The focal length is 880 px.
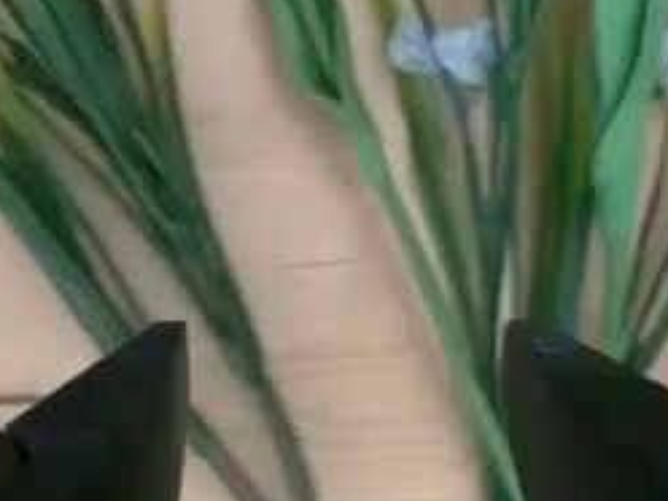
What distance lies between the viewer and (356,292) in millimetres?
217

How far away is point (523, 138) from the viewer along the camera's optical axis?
0.716 feet

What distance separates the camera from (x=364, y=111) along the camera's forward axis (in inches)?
8.04

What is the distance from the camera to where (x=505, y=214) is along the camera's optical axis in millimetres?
222

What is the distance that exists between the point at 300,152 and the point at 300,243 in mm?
22

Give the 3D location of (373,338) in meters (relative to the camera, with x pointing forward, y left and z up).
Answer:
(0.219, -0.009, -0.021)

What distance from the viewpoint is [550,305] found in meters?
0.23

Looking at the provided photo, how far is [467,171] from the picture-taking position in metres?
0.22

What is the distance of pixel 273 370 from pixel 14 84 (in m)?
0.09

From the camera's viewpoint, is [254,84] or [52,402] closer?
[52,402]

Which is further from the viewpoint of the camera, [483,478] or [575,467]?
[483,478]

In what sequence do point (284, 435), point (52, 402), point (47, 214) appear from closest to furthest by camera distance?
point (52, 402), point (47, 214), point (284, 435)

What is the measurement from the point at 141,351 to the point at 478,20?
5.95 inches

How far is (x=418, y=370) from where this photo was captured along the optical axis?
22.4 cm

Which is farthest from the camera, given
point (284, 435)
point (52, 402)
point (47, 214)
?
point (284, 435)

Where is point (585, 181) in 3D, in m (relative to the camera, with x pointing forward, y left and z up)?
(0.220, -0.061, 0.017)

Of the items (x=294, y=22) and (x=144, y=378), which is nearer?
(x=144, y=378)

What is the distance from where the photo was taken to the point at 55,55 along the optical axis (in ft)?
0.59

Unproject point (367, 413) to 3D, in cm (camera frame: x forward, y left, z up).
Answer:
(22.1, -0.8, -4.0)

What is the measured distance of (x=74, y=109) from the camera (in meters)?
0.19

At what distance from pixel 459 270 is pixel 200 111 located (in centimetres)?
7.5

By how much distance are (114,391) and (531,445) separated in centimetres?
4.4

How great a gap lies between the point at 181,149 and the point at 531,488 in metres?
0.12
